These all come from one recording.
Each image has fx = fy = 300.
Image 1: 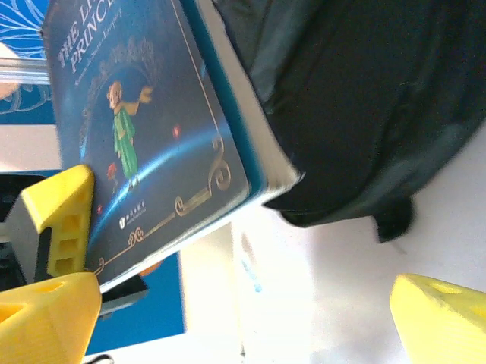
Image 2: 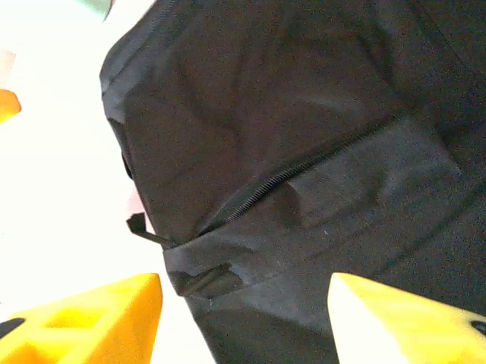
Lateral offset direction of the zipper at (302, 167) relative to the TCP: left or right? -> Right
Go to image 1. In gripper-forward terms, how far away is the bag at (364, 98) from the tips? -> 18.3 centimeters
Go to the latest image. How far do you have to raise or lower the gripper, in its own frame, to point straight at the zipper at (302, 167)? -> Up 0.1 centimeters
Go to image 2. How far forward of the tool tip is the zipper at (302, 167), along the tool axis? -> 9.3 centimeters
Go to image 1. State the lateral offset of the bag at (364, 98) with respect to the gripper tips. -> Right 9.9 centimeters
